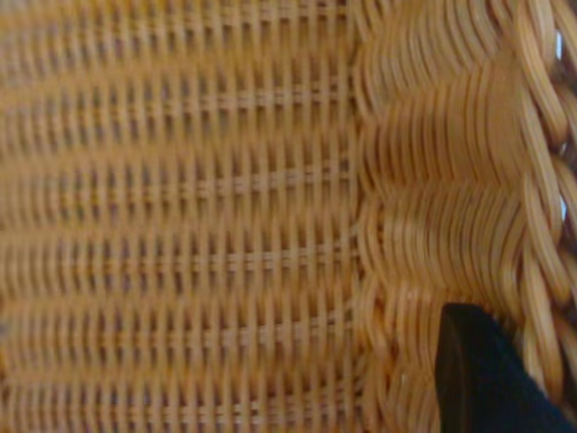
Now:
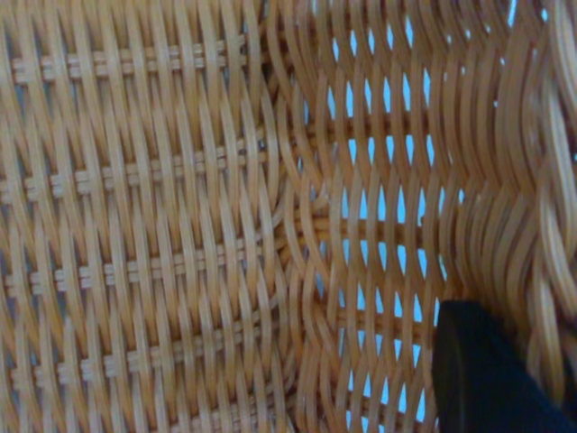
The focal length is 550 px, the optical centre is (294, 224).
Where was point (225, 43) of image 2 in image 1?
out of view
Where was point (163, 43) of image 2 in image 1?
out of view
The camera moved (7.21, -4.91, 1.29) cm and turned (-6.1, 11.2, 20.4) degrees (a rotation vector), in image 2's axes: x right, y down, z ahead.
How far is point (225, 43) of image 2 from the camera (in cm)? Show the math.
In image 1: out of view, so can't triangulate
Estimated depth ≈ 16.9 cm
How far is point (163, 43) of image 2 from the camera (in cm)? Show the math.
In image 1: out of view, so can't triangulate
Estimated depth ≈ 16.5 cm
